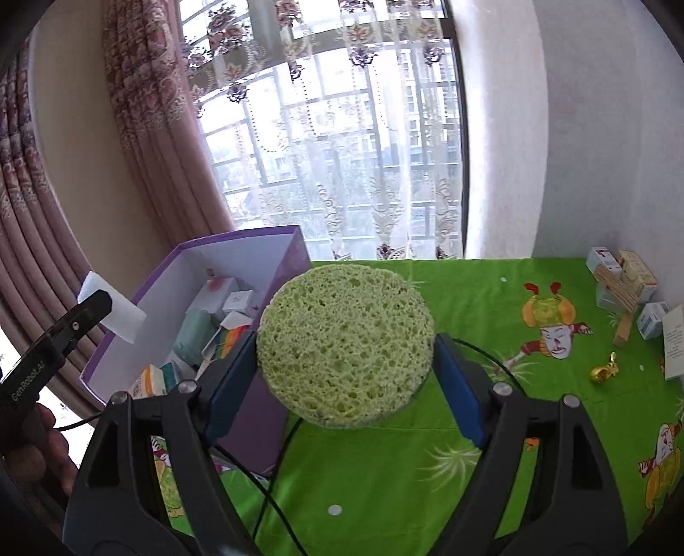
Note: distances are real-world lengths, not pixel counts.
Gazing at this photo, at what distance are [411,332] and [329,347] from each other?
0.033 metres

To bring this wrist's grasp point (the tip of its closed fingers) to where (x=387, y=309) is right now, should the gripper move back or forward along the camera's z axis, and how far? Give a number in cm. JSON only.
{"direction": "back", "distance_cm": 2.2}

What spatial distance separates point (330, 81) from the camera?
0.551 m

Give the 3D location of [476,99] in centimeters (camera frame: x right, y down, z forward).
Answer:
(36.8, -47.4, 56.4)

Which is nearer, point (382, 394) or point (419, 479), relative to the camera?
point (382, 394)

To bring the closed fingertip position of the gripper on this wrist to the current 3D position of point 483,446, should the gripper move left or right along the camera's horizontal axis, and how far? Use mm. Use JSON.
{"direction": "right", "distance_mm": 38}

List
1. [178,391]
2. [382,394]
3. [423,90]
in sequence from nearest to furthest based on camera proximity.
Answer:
[178,391], [382,394], [423,90]

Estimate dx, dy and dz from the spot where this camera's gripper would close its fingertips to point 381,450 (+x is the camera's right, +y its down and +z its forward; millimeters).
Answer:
(32, 137, 75)

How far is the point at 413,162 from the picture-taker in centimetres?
67.1

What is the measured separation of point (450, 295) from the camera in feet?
1.151

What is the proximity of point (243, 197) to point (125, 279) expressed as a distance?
19.55 inches

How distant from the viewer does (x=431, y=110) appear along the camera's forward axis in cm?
55.4

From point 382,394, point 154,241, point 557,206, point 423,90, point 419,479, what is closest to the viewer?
point 382,394

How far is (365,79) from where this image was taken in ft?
1.752

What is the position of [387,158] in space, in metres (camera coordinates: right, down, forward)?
(0.114, -0.300, 0.675)

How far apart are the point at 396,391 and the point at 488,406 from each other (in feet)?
0.118

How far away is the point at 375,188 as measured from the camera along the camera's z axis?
742 millimetres

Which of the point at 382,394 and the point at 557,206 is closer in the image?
the point at 382,394

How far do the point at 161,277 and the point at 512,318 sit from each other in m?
0.517

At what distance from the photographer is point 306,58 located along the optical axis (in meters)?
0.510

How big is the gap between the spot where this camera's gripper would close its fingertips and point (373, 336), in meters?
0.031

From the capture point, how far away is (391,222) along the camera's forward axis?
79.9 cm

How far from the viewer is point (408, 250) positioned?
0.853 metres

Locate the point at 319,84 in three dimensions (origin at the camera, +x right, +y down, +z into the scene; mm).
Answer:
(-66, -469, 556)

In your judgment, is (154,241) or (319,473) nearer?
(319,473)

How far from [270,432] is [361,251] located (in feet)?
2.393

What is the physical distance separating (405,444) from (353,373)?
7.01 inches
